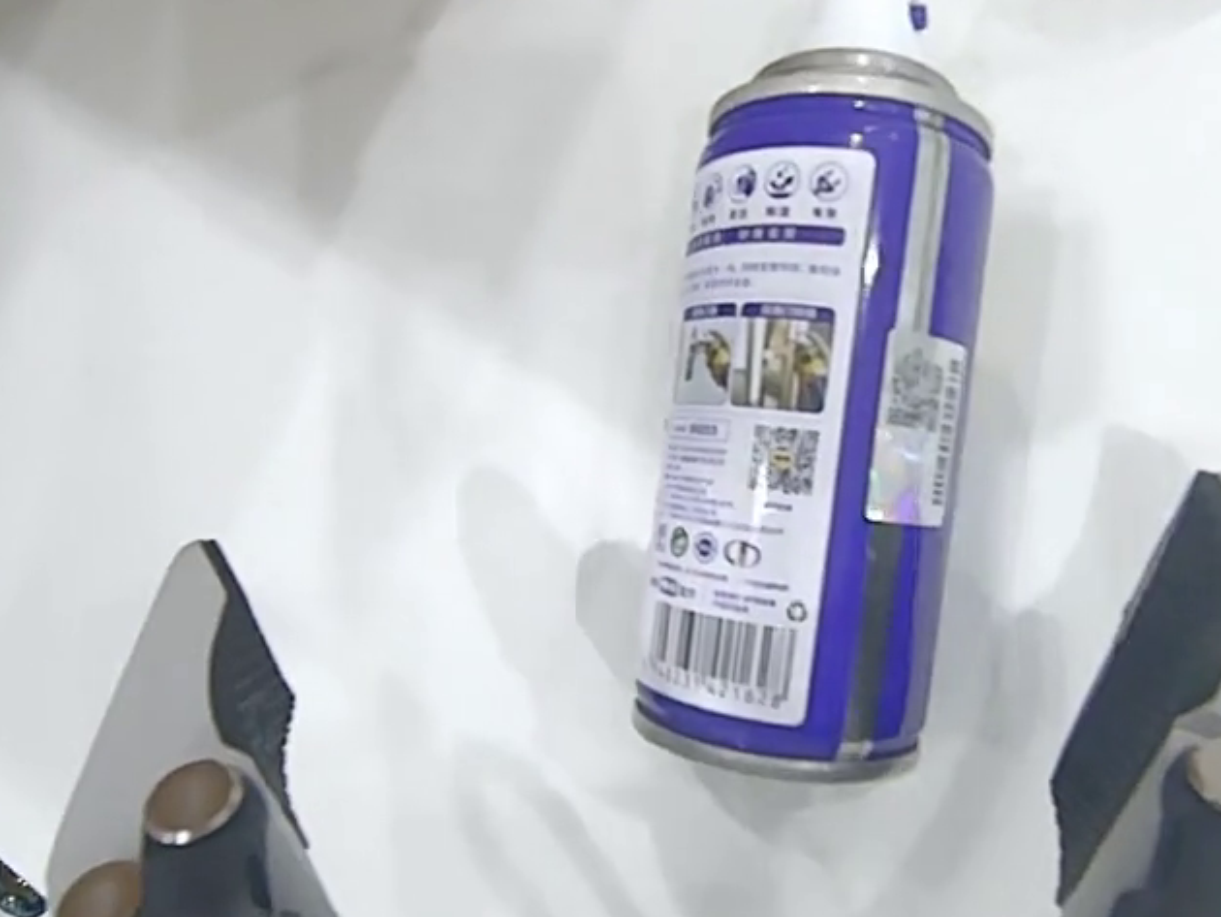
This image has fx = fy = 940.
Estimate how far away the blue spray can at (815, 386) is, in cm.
14.1
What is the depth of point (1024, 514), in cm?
16.0
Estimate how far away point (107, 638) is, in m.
0.213
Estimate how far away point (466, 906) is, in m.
0.187
